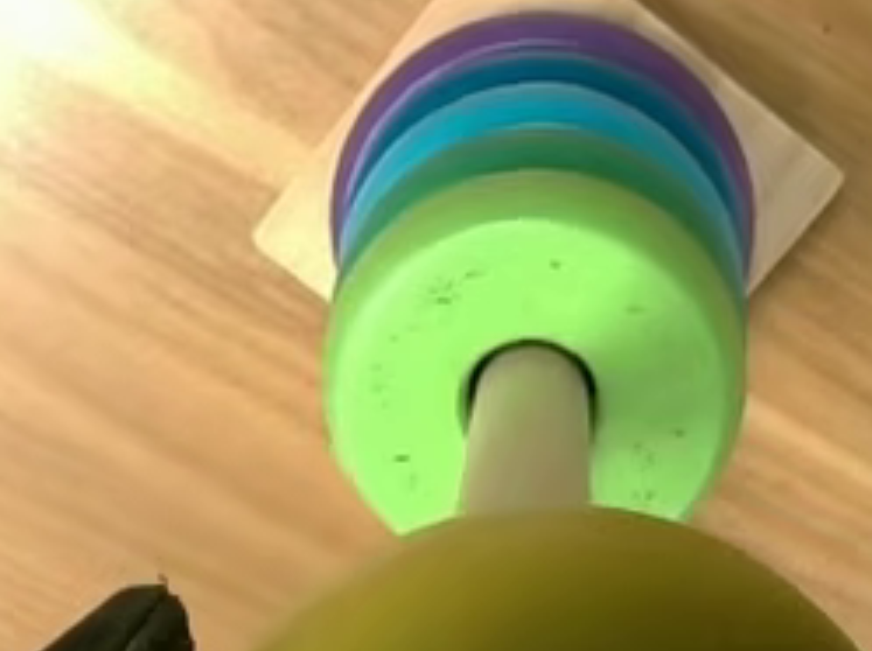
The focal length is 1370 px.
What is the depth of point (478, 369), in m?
0.17
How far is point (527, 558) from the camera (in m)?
0.08
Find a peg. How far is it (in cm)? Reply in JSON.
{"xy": [527, 432], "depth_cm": 14.7}
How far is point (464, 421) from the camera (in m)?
0.17
